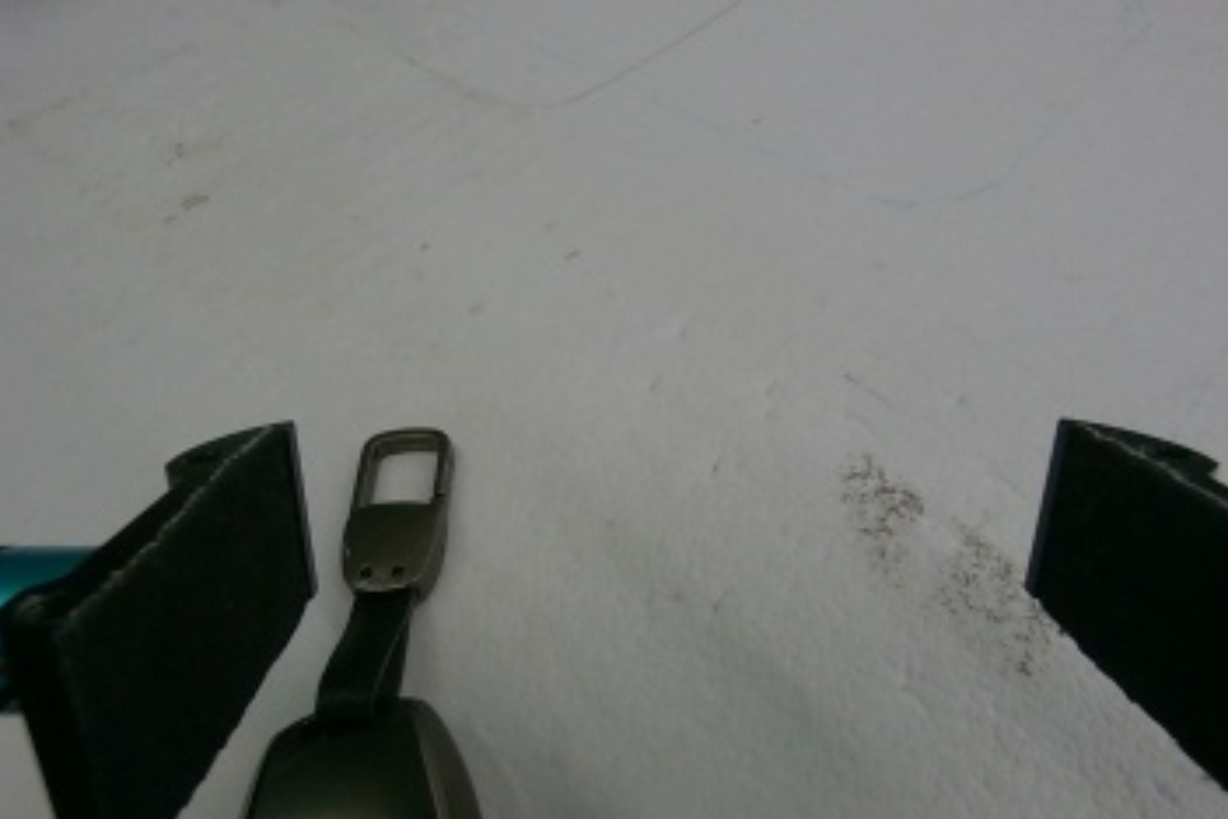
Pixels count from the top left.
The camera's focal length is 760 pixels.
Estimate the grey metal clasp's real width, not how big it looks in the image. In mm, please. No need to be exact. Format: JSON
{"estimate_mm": 20}
